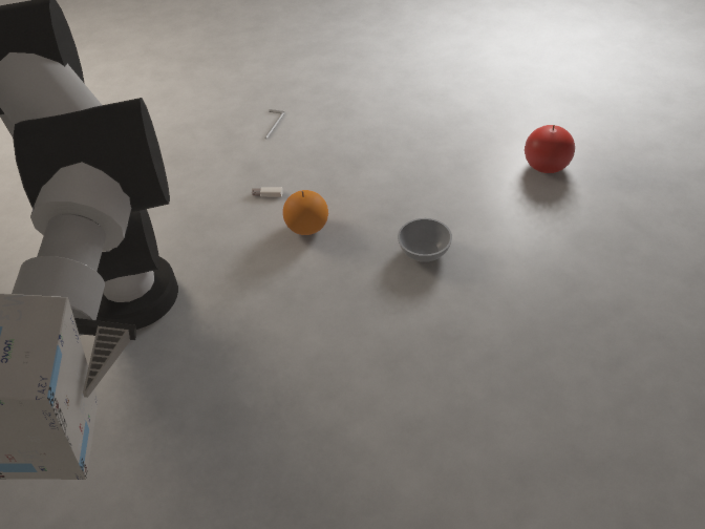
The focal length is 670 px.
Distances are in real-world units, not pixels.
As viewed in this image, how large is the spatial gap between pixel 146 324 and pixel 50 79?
1.404 ft

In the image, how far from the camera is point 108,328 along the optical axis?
1.697 ft

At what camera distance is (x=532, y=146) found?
109.4 centimetres

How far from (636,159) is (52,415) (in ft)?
3.35

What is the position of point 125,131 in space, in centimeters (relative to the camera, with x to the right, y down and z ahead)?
(-19.0, -11.1, 56.3)

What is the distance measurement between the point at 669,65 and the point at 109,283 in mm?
1127

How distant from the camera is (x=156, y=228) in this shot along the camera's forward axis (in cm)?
109.4

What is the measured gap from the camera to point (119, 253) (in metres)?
0.87

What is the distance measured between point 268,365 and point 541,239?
45.4 centimetres

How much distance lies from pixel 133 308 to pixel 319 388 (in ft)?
0.94

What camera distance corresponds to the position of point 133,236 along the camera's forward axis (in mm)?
867

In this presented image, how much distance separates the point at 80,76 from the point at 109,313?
358 mm

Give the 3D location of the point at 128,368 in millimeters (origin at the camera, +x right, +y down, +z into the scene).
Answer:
(-301, 140, 904)

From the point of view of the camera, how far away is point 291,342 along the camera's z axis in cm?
91.8

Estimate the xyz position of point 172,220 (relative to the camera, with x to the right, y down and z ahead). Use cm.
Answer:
(-29.5, -7.1, 110.5)

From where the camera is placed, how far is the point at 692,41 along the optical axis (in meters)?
1.39

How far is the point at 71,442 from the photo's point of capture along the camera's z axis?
0.48 m

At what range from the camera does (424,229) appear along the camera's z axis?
1.03 meters
